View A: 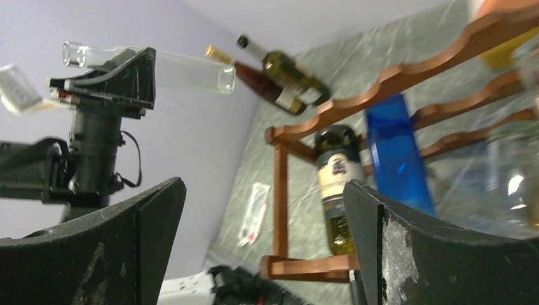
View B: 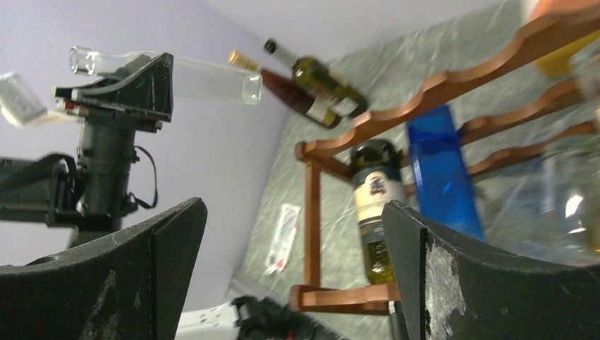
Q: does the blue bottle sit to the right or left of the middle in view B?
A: Right.
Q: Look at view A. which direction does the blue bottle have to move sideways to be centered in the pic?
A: Left.
